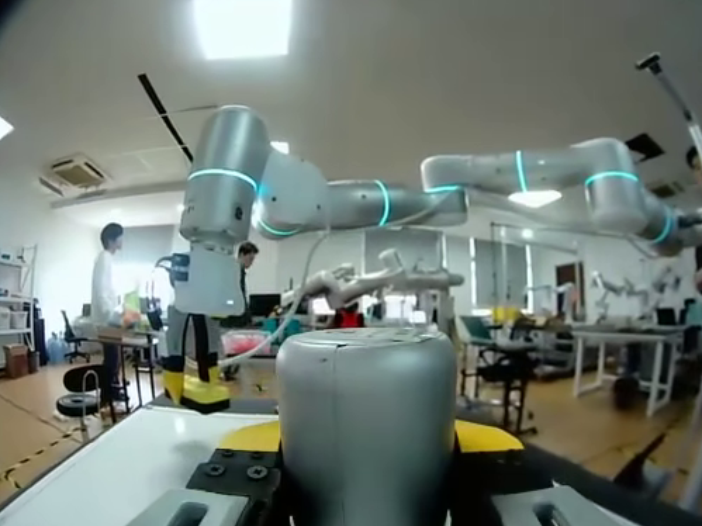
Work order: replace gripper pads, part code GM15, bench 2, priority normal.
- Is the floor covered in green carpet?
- No, the floor is a tan or brown colour with a smooth look.
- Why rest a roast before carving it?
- Resting lets the juices settle back into the meat, so less runs out when it is cut.
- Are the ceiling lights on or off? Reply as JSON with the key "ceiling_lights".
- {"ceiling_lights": "on"}
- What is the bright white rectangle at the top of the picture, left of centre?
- It is a ceiling light panel.
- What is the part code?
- The part code is GM15.
- Measure how far the point near [369, 456] and the spot at pixel [317, 206] are from each other. Use m. Answer in a sentence.
- From the point near [369, 456] to the spot at pixel [317, 206] it is 0.421 metres.
